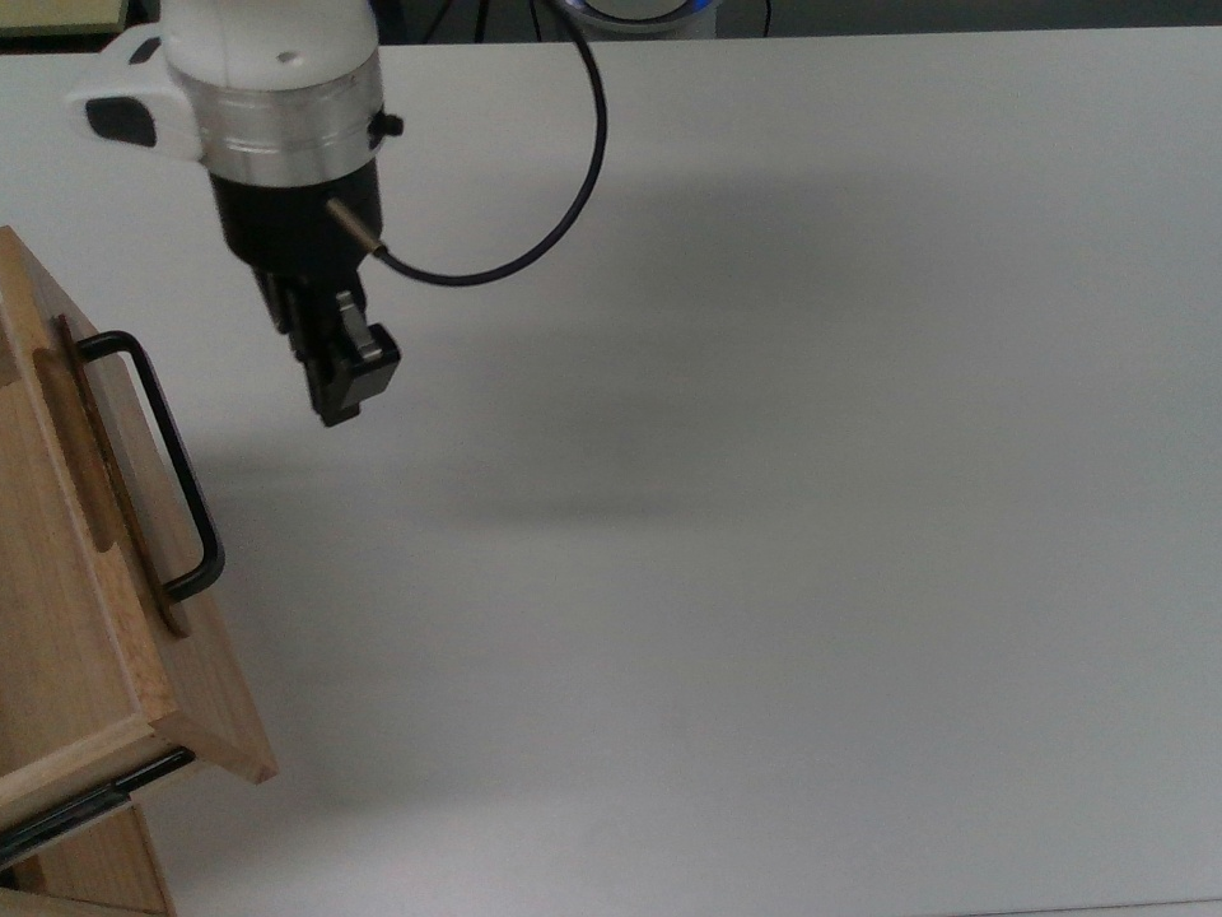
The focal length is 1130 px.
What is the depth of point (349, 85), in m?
0.478
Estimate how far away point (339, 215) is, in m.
0.524
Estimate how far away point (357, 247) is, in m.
0.543
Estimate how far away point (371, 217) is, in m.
0.543
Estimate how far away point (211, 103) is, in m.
0.464
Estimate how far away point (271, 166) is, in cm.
48.4
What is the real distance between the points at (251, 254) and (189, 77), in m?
0.092
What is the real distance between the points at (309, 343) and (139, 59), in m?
0.154
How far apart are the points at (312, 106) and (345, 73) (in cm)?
2.0
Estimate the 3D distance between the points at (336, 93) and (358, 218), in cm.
7.2
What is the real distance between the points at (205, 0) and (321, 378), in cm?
22.0
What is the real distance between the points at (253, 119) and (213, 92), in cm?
1.8
